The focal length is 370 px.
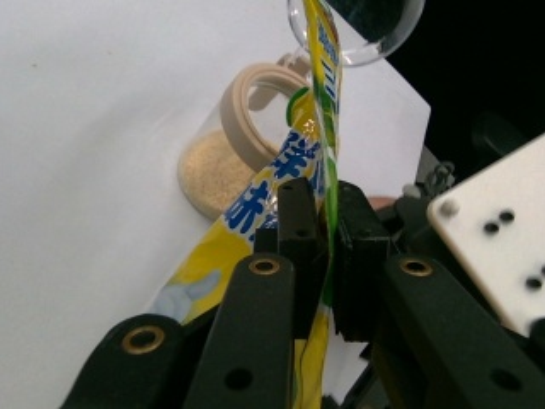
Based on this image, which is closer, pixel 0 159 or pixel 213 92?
pixel 0 159

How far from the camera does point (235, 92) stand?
0.211 metres

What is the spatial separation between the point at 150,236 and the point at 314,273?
0.187 meters

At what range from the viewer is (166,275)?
24.3cm

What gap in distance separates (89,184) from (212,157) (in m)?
0.085

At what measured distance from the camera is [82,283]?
0.215 meters

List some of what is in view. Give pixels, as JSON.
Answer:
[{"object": "jar", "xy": [229, 157]}, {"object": "pouch", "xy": [259, 212]}]

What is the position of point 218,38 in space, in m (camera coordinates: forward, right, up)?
(0.353, -0.051, 0.159)

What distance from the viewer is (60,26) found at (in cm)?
26.8

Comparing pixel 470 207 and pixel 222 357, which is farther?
pixel 470 207

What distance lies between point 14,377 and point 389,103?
0.459 metres

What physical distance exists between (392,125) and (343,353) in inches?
11.50

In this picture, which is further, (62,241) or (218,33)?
(218,33)

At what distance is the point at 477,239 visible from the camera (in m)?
0.124

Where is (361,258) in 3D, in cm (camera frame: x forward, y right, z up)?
(7.9, 1.9, -1.1)

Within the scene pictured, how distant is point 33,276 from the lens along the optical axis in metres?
0.203

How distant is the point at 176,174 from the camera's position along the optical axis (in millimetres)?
275

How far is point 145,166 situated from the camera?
0.864 feet
